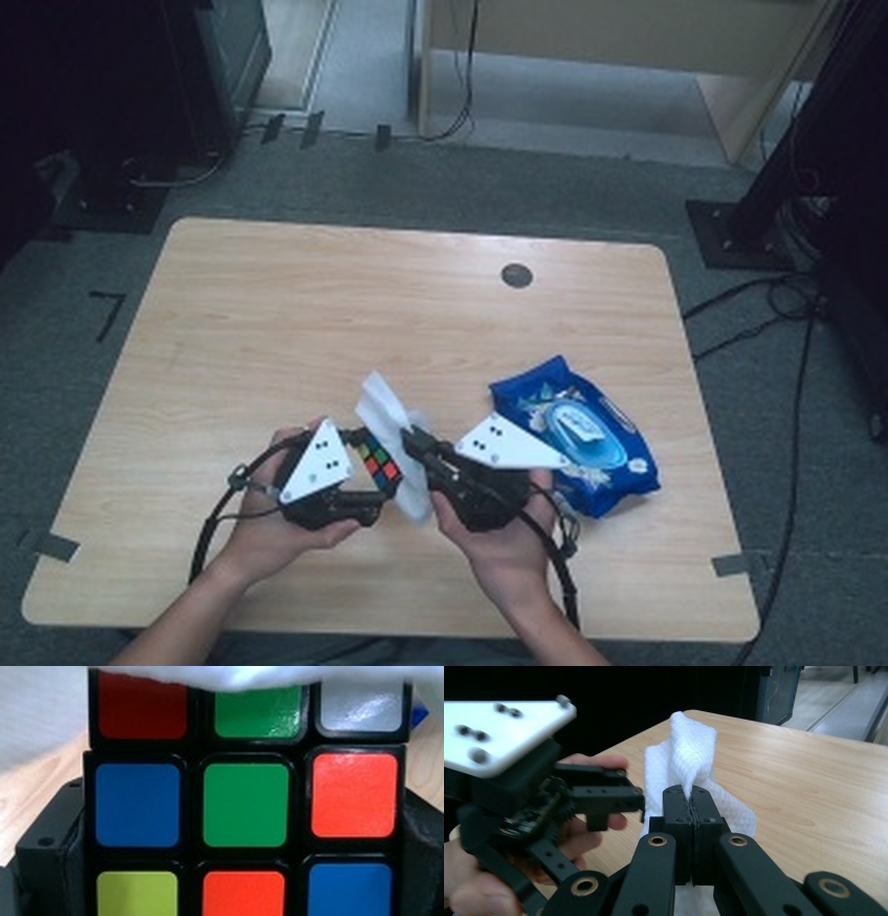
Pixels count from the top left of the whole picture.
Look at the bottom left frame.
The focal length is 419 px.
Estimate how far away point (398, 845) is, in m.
0.082
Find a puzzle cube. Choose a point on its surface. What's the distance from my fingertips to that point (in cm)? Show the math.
Where the fingertips would meet: pixel (223, 804), depth ~ 11.2 cm
Puzzle cube: pixel (244, 815), depth ~ 8.1 cm
Ahead = object depth - fingertip depth = 8.1 - 11.2 = -3.1 cm
Right of the fingertips ~ 0.2 cm
Down from the fingertips ~ 0.2 cm
Total distance = sqrt(ahead**2 + right**2 + down**2) = sqrt((-3.1)**2 + 0.2**2 + 0.2**2) = 3.1 cm
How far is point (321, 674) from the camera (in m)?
0.075
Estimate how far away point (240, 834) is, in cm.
8.1
